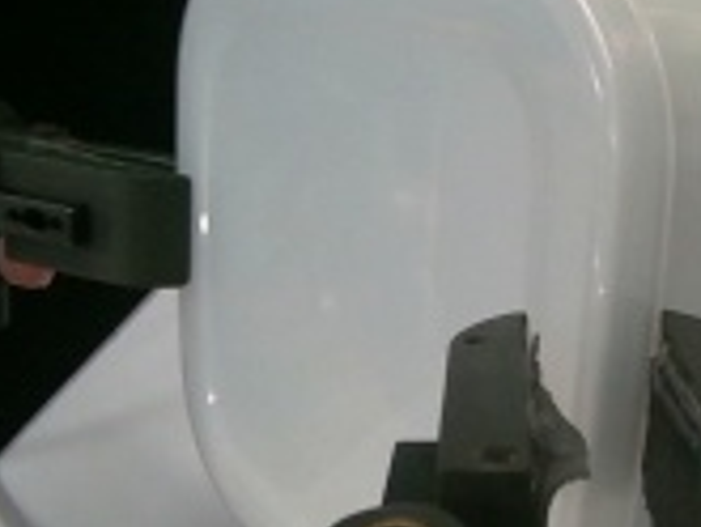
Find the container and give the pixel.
(465, 193)

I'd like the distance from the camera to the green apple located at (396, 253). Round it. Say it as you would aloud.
green apple not found

